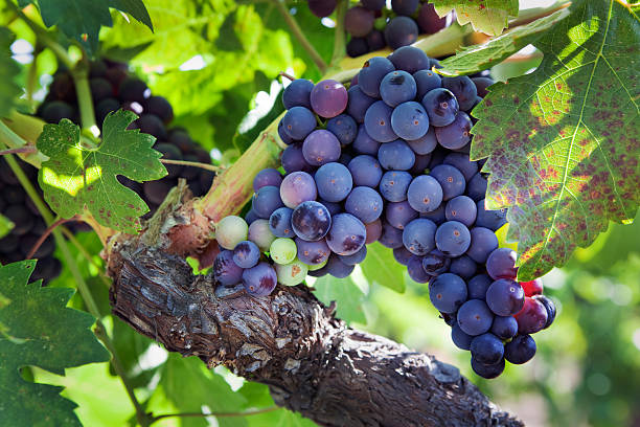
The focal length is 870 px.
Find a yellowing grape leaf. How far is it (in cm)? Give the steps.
Position in the image: (98, 171)
Endpoints: (43, 162), (163, 176)
Size in pixels = √((163 − 43)² + (176 − 162)²) = 121 px
Real size ≈ 5.0 cm
Depth = focal length × real size ÷ size in pixels = 870 × 5.0 ÷ 121 = 36.0 cm
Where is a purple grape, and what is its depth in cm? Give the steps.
Position in the image: (311, 221)
Endpoints: (300, 203), (321, 238)
Size in pixels = √((321 − 300)² + (238 − 203)²) = 41 px
Real size ≈ 1.6 cm
Depth = focal length × real size ÷ size in pixels = 870 × 1.6 ÷ 41 = 34.0 cm
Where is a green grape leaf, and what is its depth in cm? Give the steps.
Position in the image: (498, 47)
Endpoints: (438, 73), (568, 14)
Size in pixels = √((568 − 438)² + (73 − 14)²) = 143 px
Real size ≈ 5.5 cm
Depth = focal length × real size ÷ size in pixels = 870 × 5.5 ÷ 143 = 33.5 cm
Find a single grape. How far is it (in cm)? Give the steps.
Position in the image: (380, 122)
Endpoints: (375, 102), (384, 141)
Size in pixels = √((384 − 375)² + (141 − 102)²) = 40 px
Real size ≈ 1.6 cm
Depth = focal length × real size ÷ size in pixels = 870 × 1.6 ÷ 40 = 34.8 cm
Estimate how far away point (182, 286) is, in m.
0.365
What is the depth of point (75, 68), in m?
0.482
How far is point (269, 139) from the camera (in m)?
0.379
